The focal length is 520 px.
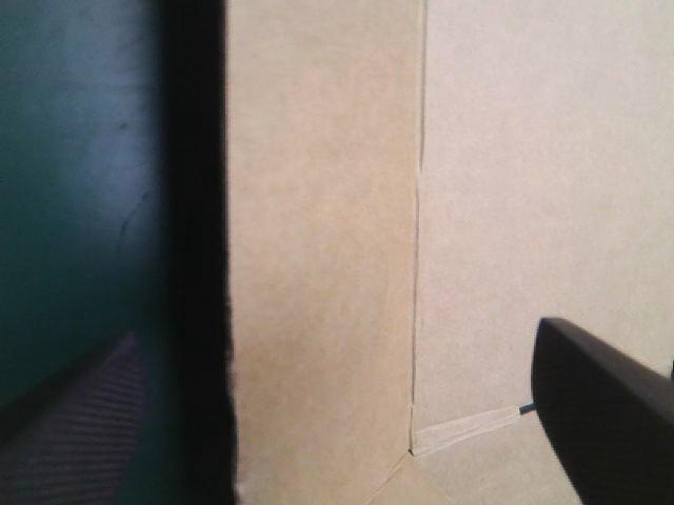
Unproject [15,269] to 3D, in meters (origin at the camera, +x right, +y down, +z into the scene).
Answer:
(-0.084, 0.011, 0.140)

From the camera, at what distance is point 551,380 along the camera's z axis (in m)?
0.111

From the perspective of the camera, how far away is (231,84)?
114mm

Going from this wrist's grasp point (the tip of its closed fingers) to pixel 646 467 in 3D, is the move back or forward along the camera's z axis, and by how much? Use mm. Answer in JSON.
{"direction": "back", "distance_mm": 40}

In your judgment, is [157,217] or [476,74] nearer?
[157,217]

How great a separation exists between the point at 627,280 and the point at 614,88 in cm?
9.5

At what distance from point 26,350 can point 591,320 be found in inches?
9.30

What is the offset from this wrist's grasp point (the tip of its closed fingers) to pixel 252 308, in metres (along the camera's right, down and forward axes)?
(-0.021, -0.011, 0.007)

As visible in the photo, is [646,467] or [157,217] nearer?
[646,467]

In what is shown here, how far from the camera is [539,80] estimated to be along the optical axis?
0.725 feet

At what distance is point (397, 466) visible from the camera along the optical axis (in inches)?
8.15

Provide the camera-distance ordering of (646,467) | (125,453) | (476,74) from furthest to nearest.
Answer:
(476,74) → (125,453) → (646,467)

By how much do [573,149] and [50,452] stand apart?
227 millimetres

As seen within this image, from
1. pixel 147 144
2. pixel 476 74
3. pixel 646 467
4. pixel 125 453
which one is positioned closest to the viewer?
pixel 646 467

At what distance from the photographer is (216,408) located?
17.0cm

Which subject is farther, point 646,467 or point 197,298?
point 197,298

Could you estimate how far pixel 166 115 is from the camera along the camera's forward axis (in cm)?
15.3

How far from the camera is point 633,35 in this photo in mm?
245

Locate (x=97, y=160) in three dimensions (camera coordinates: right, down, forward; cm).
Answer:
(-6.5, -1.8, 14.6)

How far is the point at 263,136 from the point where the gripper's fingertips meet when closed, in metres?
0.056

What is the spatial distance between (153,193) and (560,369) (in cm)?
11.6

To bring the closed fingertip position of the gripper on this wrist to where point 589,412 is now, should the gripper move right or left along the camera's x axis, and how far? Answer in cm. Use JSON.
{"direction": "right", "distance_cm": 4.6}

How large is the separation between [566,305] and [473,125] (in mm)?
101

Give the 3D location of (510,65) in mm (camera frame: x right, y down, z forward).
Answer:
(72, -65, 212)

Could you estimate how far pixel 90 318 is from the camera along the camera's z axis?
0.491 ft

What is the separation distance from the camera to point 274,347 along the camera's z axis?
5.33 inches

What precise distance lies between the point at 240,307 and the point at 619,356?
3.12 inches
